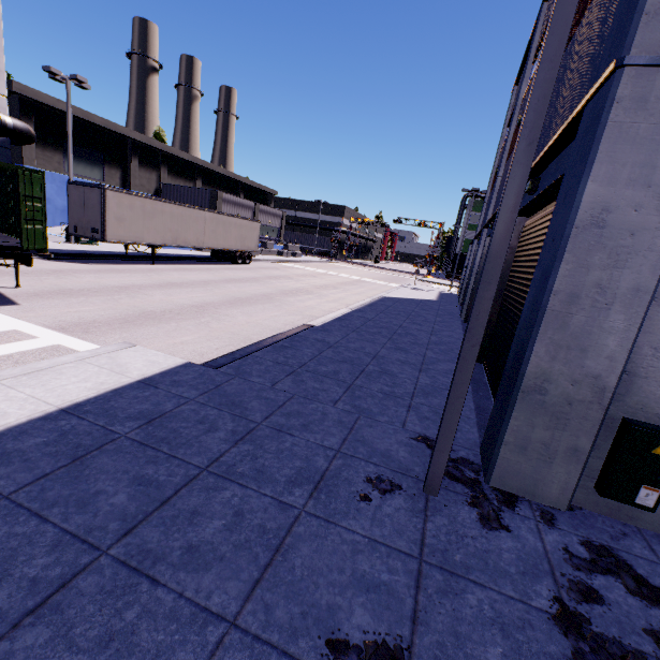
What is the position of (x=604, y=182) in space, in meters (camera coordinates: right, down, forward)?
(2.87, -1.54, 3.62)

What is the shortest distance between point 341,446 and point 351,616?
2.31 m

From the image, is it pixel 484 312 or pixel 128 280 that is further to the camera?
pixel 128 280

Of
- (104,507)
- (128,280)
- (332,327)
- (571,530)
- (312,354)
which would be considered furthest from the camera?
(128,280)

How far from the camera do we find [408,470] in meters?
4.60

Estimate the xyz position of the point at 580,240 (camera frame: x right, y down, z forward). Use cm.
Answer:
(273, -97, 378)

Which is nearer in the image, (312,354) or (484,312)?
(484,312)

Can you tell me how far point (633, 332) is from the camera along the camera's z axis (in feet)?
12.3

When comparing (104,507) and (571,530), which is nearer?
(104,507)

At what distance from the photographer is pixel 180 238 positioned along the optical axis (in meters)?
22.9

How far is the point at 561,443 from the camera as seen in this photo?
4.19m

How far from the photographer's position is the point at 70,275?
47.7 ft

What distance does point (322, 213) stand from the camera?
73.3 metres

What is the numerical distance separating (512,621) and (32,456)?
4956 millimetres

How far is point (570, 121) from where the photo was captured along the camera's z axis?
4749mm

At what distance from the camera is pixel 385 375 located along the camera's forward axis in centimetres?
812

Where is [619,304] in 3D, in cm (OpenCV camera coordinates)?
(315, -28, 376)

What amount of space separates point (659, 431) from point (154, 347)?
9.01m

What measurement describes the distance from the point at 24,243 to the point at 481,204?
68171 mm

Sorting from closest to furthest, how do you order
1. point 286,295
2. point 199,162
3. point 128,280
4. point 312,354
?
point 312,354 < point 128,280 < point 286,295 < point 199,162

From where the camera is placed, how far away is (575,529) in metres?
4.02

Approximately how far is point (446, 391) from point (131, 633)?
6784 mm

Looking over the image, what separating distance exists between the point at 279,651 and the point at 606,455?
4260 millimetres
